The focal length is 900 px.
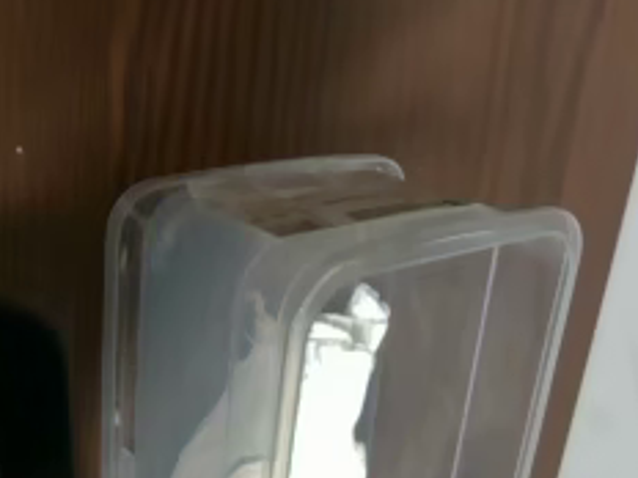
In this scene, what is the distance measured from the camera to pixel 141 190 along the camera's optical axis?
0.315 m

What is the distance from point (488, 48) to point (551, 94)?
0.061 m

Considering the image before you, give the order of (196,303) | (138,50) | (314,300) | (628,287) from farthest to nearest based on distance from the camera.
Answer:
(628,287), (196,303), (138,50), (314,300)

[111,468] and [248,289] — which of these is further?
[111,468]

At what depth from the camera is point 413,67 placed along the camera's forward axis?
0.388 metres

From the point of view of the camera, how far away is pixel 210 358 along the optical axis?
1.117ft

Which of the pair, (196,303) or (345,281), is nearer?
(345,281)

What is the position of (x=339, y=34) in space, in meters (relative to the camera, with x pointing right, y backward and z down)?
(0.008, -0.356, -0.080)

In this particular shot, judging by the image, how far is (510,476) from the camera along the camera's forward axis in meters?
0.368

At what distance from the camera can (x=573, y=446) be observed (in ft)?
1.971

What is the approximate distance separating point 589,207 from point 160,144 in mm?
295

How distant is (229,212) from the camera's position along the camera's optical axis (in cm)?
29.3

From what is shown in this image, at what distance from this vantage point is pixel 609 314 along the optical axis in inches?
22.29

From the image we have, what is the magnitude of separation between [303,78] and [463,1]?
9.1 centimetres

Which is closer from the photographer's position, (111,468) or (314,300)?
(314,300)

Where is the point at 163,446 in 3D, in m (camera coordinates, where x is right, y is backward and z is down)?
(-0.059, -0.341, 0.080)

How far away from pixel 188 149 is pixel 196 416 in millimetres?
101

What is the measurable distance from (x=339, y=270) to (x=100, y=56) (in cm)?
11.3

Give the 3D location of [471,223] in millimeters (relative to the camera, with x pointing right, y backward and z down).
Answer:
(47, -276, -4)

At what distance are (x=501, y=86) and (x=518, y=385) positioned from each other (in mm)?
152

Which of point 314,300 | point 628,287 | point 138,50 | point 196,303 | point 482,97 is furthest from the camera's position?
point 628,287

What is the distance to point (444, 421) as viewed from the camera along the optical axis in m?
0.383

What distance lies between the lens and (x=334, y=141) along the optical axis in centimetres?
37.1
